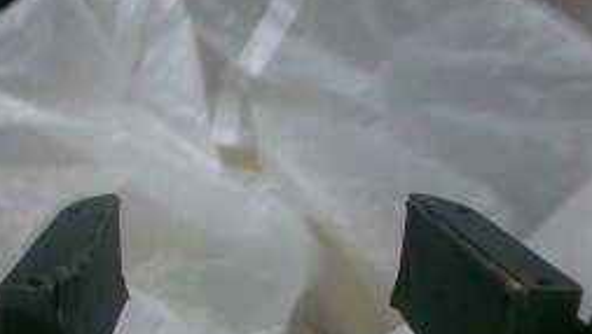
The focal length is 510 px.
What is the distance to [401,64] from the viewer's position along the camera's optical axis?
212 millimetres

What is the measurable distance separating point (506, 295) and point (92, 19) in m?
0.164

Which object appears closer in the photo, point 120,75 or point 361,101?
point 120,75

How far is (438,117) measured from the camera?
0.208 meters

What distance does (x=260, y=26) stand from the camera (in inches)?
8.17

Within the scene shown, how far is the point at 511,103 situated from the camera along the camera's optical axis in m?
0.192

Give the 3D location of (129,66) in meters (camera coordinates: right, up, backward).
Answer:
(-0.065, 0.040, -0.194)

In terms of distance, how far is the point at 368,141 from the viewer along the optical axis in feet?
0.723

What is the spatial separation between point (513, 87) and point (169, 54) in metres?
0.124

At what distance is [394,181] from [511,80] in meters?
0.057

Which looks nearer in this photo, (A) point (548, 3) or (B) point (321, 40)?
(B) point (321, 40)

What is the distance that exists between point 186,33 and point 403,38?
0.085 metres

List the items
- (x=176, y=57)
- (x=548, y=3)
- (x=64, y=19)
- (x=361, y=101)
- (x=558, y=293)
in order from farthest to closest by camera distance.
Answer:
(x=548, y=3) > (x=361, y=101) > (x=176, y=57) > (x=64, y=19) > (x=558, y=293)

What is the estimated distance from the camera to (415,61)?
0.689ft

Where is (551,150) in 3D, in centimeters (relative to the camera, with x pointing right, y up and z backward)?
(8.4, 0.5, -18.7)

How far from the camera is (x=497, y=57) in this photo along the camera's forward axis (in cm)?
19.2

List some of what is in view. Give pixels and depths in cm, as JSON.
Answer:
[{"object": "bag", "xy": [375, 87], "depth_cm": 21.6}]

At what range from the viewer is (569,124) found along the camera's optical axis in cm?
18.1
